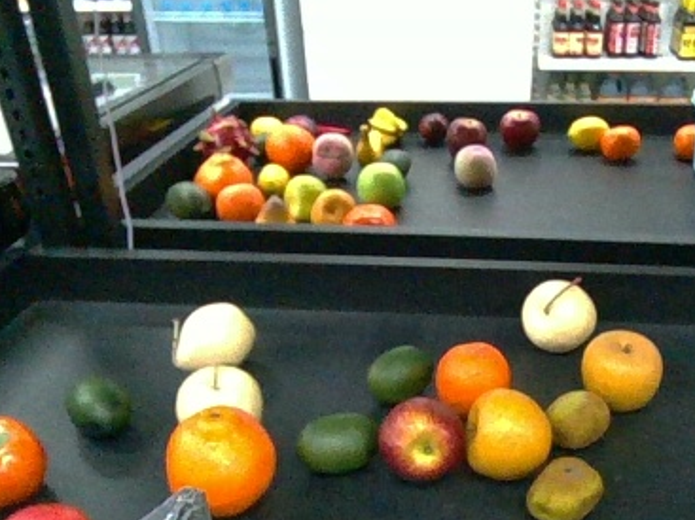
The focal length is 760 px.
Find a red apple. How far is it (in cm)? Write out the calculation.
Pixel: (421, 433)
Endpoints: (379, 439), (464, 439)
Size in pixels = 464 - 379 = 85 px
True size ≈ 7.9 cm
Distance = focal length · true size / size in pixels = 760 · 7.9 / 85 = 70.6 cm
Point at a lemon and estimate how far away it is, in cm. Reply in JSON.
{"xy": [586, 133], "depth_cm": 164.2}
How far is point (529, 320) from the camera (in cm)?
90.4
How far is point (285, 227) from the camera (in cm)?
107.8
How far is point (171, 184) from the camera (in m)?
1.458
